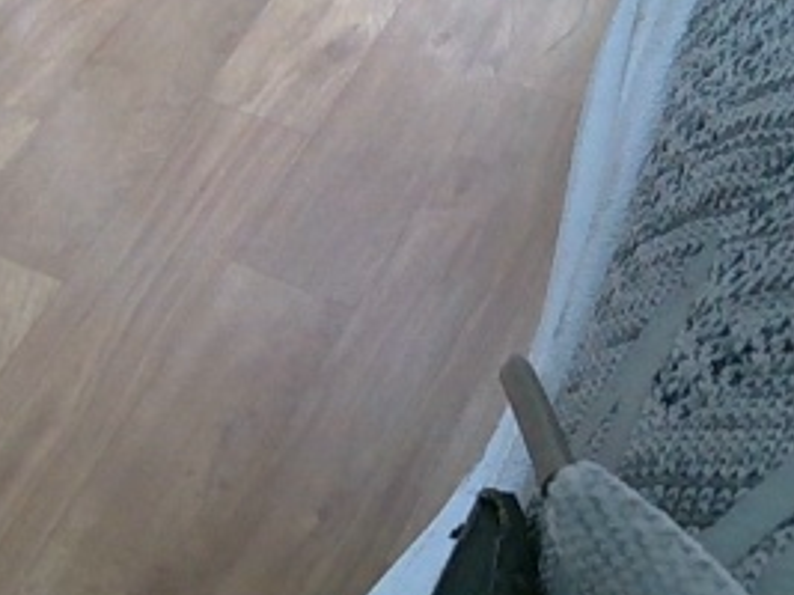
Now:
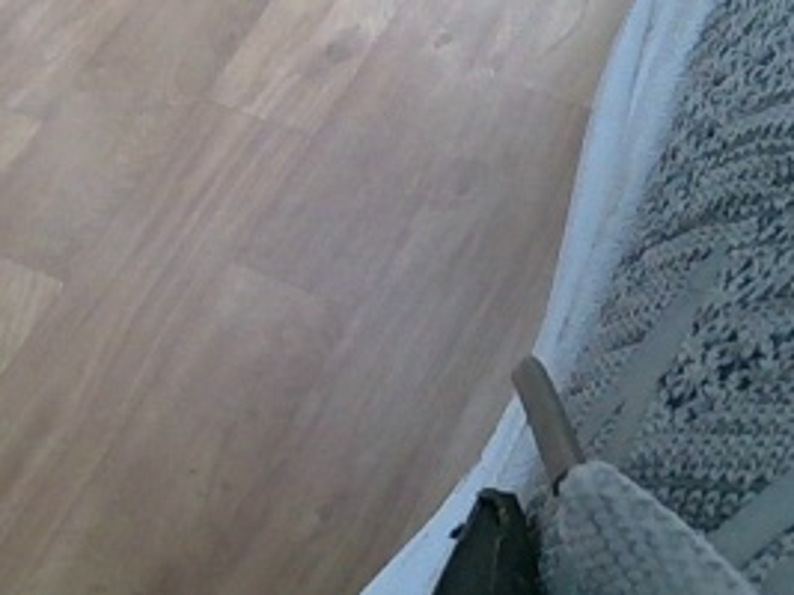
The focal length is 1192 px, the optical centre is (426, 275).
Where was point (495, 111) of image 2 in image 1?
[494, 110]
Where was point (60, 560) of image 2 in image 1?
[57, 560]
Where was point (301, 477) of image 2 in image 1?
[300, 477]
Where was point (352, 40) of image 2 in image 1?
[351, 38]
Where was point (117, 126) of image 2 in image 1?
[115, 125]
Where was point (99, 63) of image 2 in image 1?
[97, 62]
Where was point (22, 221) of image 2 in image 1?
[19, 220]
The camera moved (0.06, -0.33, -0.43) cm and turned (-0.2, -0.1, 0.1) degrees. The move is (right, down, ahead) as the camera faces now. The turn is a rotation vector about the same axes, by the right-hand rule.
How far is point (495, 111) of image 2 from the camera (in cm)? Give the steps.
Match in image 1: (494, 110)
Lens distortion: small
Without the rotation = (494, 110) rotated by (0.2, 0.1, -0.1) degrees = (496, 106)
Shift in y = 106 - 111 = -5 px, too small to triangulate
Depth ≈ 94.9 cm
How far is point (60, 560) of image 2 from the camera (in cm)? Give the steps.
Match in image 1: (57, 560)
Lens distortion: small
Without the rotation = (57, 560) rotated by (0.2, 0.1, -0.1) degrees = (60, 556)
Shift in y = 556 - 560 = -4 px, too small to triangulate
Depth ≈ 77.9 cm
